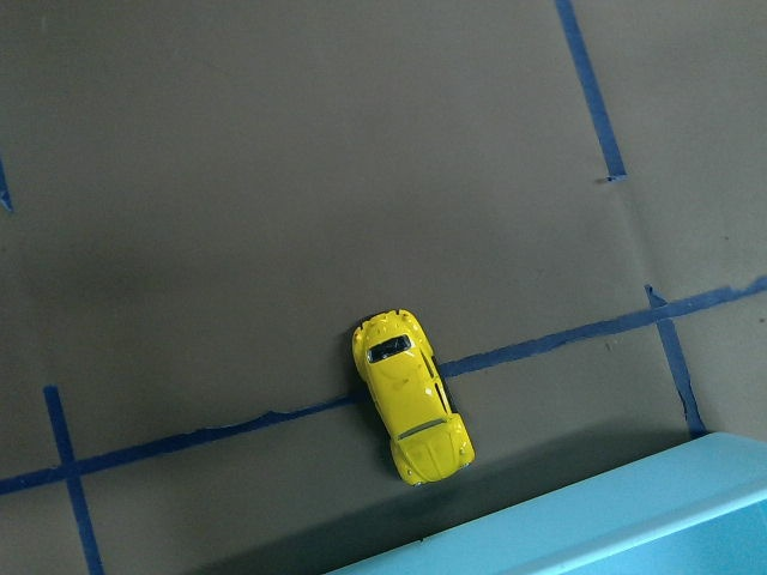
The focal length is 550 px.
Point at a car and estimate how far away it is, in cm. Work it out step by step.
Position in the image: (429, 443)
Edge pixels: (378, 314), (443, 478)
Size in pixels = sqrt((443 - 378)^2 + (478 - 314)^2) = 176 px
Physical size: about 10.5 cm
Depth = focal length * physical size / size in pixels = 550 * 10.5 / 176 = 32.8 cm
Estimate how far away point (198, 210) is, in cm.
36.4
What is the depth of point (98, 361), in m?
0.365
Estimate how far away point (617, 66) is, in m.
0.350
